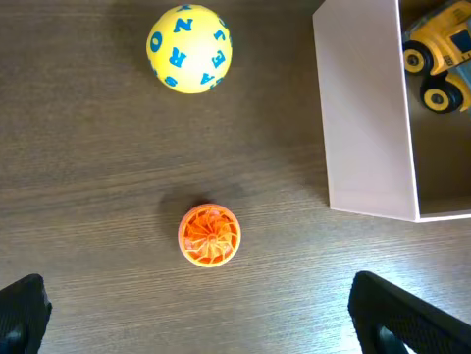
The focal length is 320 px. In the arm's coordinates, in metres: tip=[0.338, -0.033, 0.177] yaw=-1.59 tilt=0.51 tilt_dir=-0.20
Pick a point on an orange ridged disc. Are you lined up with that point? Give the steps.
Orange ridged disc: pixel (208, 235)
Spot straight below the gripper: (180, 228)
Error right in the picture: about 0.022 m
Error up in the picture: about -0.005 m
Picture right, in the arm's axes = (cos(yaw), sin(yaw)) = (cos(-1.59), sin(-1.59)) = (-0.019, -1.000)
Picture up, in the arm's axes = (-sin(yaw), cos(yaw)) = (1.000, -0.019)
Move = error right * picture right + error up * picture up = 0.022 * (-0.019, -1.000) + (-0.005) * (1.000, -0.019) = (-0.005, -0.022) m
Target = tip + move = (0.338, -0.033) + (-0.005, -0.022) = (0.333, -0.055) m
Distance to move = sqrt((-0.005)^2 + (-0.022)^2) = 0.023 m
Lined up (within 0.02 m)? 0.023 >= 0.02, so no
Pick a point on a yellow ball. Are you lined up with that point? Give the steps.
Yellow ball: pixel (188, 40)
Spot straight below the gripper: (180, 228)
Error right in the picture: about 0.001 m
Error up in the picture: about 0.136 m
Picture right, in the arm's axes = (cos(yaw), sin(yaw)) = (cos(-1.59), sin(-1.59)) = (-0.019, -1.000)
Picture up, in the arm's axes = (-sin(yaw), cos(yaw)) = (1.000, -0.019)
Move = error right * picture right + error up * picture up = 0.001 * (-0.019, -1.000) + 0.136 * (1.000, -0.019) = (0.136, -0.004) m
Target = tip + move = (0.338, -0.033) + (0.136, -0.004) = (0.474, -0.037) m
Distance to move = sqrt(0.136^2 + (-0.004)^2) = 0.136 m
Lined up (within 0.02 m)? 0.136 >= 0.02, so no
